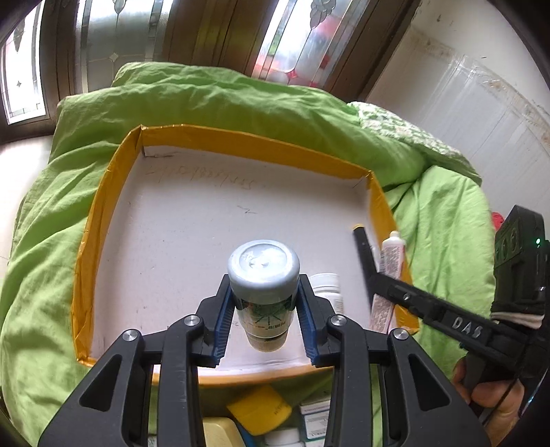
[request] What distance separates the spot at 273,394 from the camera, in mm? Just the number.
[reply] 120
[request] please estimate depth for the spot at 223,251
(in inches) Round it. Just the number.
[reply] 7
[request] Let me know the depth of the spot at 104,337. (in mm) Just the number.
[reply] 109
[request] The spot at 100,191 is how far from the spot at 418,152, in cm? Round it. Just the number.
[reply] 52
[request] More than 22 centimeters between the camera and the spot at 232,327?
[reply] No.
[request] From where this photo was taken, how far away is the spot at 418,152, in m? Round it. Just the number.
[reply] 0.34
